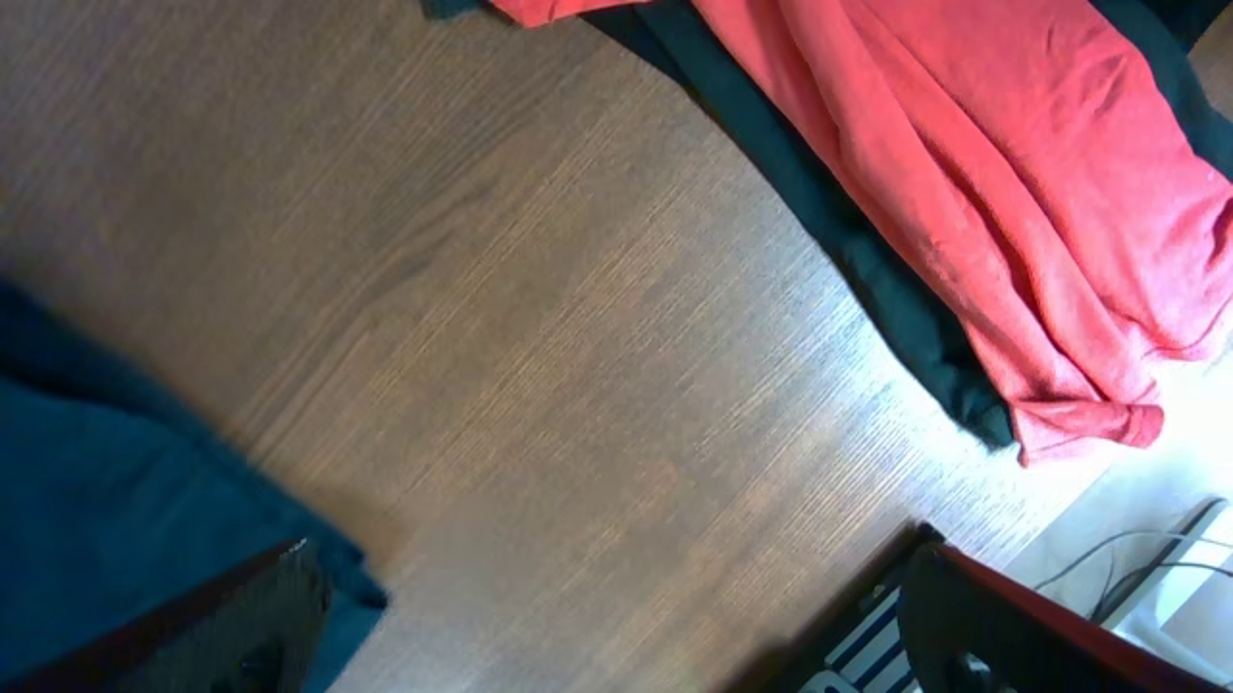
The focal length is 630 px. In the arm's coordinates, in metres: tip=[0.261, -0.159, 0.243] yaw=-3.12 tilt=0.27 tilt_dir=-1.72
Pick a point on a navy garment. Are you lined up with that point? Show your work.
Navy garment: pixel (139, 509)
Going straight down, the gripper lands at: (592, 332)
Gap right in the image: about -0.253 m
Gap up in the image: about -0.098 m
Image right, in the arm's axes = (cos(yaw), sin(yaw)) = (cos(-3.12), sin(-3.12)) = (-1.000, -0.022)
Image up, in the arm's axes = (-sin(yaw), cos(yaw)) = (0.022, -1.000)
Move = gap right * image right + gap up * image up = -0.253 * (-1.000, -0.022) + (-0.098) * (0.022, -1.000) = (0.251, 0.104) m
Target = tip + move = (0.261, -0.159) + (0.251, 0.104) = (0.512, -0.055) m
Length of the move = sqrt(0.251^2 + 0.104^2) = 0.272 m
Lined up (within 0.02 m)? 0.272 >= 0.02, so no
